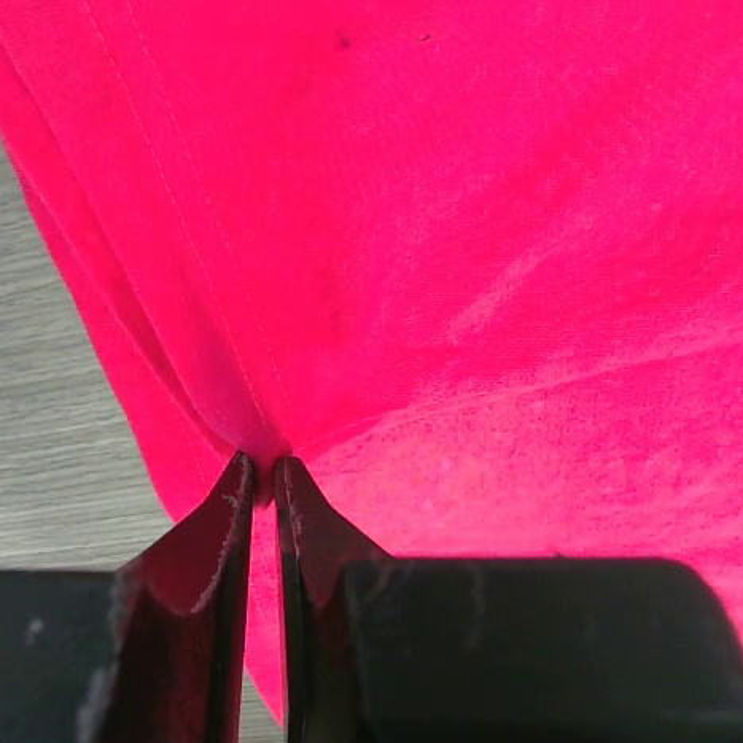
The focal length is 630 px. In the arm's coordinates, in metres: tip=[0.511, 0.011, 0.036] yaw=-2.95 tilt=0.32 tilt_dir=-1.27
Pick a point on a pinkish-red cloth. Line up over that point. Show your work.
Pinkish-red cloth: at (455, 253)
Going straight down, the gripper lands at: (268, 446)
Gap right in the picture ≈ 0.040 m
Gap up in the picture ≈ 0.048 m
Picture right, in the arm's axes = (cos(yaw), sin(yaw)) = (cos(-2.95), sin(-2.95)) = (-0.982, -0.190)
Picture up, in the arm's axes = (-sin(yaw), cos(yaw)) = (0.190, -0.982)
Move = gap right × picture right + gap up × picture up = 0.040 × (-0.982, -0.190) + 0.048 × (0.190, -0.982) = (-0.030, -0.055) m
New position = tip + move = (0.511, 0.011) + (-0.030, -0.055) = (0.481, -0.044) m
Distance to move = √((-0.030)² + (-0.055)²) = 0.063 m
Already lined up (within 0.02 m)? 0.063 ≥ 0.02, so no
